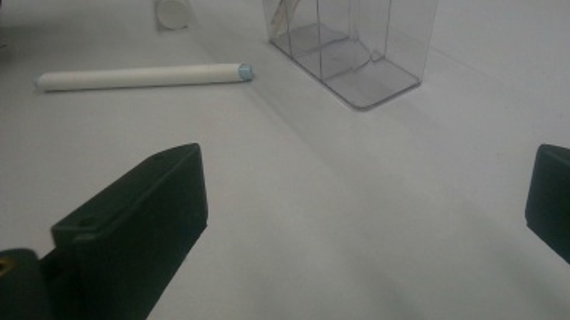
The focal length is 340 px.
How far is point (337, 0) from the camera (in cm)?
18.0
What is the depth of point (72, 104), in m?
0.223
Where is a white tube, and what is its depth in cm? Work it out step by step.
Pixel: (218, 73)
Edges: (34, 82), (250, 71)
Apparent span = √((250 − 34)² + (82 − 71)²) = 216 px
Physical span ≈ 14.6 cm
Depth = focal length × physical span ÷ apparent span = 340 × 14.6 ÷ 216 = 23.0 cm
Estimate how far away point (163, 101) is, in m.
0.225
